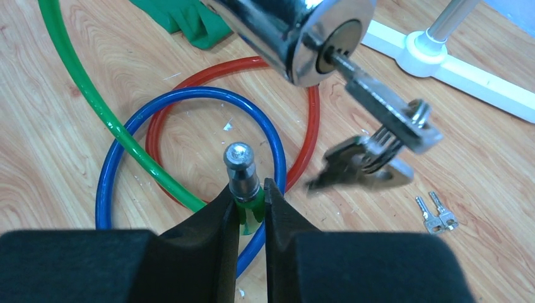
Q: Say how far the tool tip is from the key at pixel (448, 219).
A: 9.7 inches
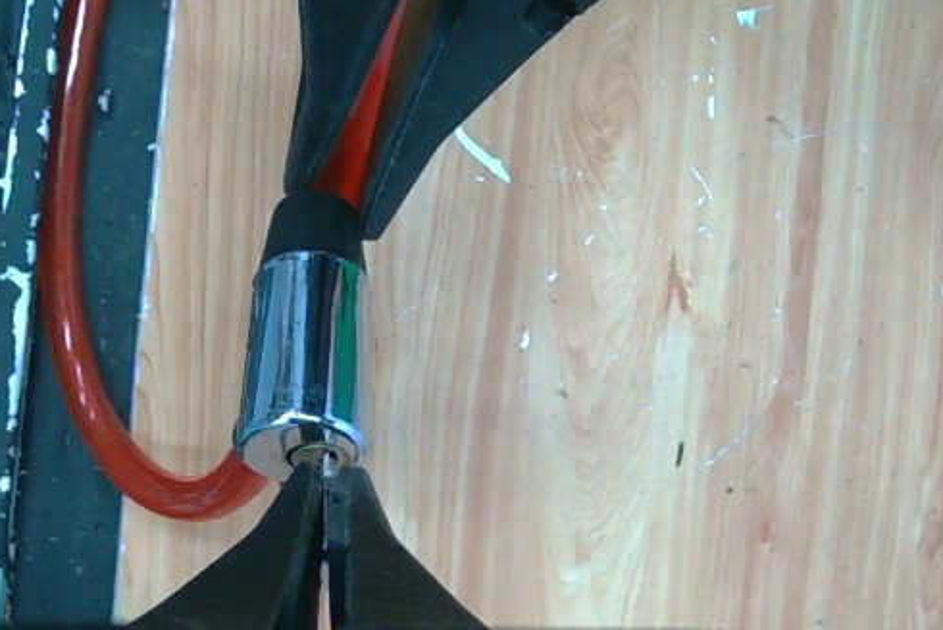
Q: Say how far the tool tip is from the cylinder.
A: 0.5 inches
